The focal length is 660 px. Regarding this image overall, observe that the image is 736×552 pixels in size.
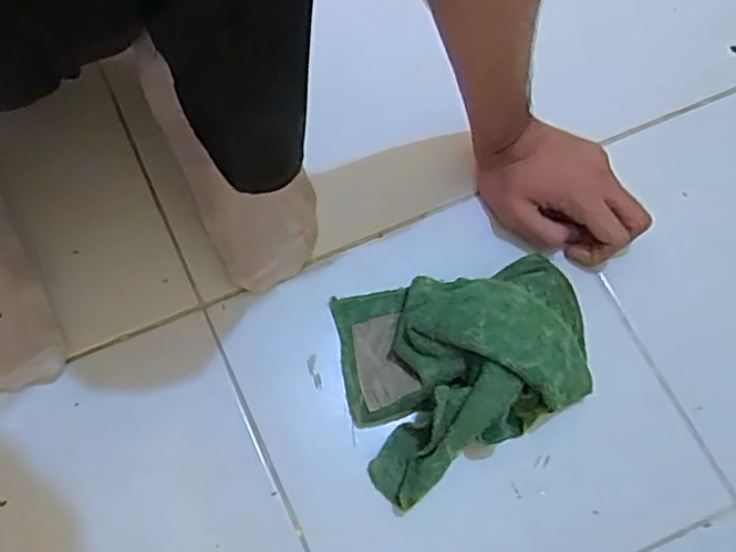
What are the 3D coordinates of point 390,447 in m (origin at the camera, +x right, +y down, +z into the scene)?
(0.016, 0.128, 0.483)

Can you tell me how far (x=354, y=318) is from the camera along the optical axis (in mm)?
521

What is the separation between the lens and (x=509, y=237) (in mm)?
565

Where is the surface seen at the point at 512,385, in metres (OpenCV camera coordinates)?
(0.096, 0.076, 0.458)

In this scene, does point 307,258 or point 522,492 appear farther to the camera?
point 307,258

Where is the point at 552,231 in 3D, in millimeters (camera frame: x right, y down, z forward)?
(144, -32, 562)

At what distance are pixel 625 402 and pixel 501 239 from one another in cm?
15.7

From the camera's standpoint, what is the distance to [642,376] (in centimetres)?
52.4

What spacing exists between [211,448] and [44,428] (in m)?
0.129

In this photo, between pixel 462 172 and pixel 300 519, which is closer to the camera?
pixel 300 519

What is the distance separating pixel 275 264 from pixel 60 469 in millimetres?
229

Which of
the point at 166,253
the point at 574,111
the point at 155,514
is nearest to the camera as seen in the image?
the point at 155,514

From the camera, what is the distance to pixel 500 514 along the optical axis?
0.476 m

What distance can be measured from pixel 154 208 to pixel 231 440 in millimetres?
204

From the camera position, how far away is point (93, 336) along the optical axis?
49.1 cm

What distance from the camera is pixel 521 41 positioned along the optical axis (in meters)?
0.467

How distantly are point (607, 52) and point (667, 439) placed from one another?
526mm

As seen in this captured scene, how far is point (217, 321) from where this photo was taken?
513mm

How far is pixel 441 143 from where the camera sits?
58.5 cm

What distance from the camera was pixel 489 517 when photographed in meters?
0.474

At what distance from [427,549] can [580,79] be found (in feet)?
2.137

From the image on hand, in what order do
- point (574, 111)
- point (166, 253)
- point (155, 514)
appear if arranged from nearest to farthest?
1. point (155, 514)
2. point (166, 253)
3. point (574, 111)

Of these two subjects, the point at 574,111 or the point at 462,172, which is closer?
the point at 462,172
